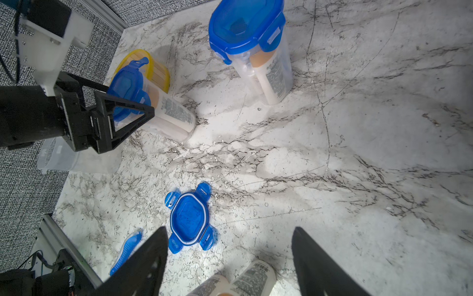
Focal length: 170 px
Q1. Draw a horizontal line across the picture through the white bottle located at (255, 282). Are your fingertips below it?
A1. No

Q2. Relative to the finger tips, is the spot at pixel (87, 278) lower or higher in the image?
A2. Lower

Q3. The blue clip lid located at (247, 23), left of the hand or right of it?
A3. Right

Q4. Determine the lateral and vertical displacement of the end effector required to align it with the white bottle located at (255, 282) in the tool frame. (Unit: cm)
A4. Right: 2.7 centimeters / down: 12.8 centimeters

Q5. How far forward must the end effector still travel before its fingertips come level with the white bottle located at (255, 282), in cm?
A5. About 4.1 centimeters

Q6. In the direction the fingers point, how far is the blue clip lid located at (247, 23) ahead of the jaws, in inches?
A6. About 6.0 inches

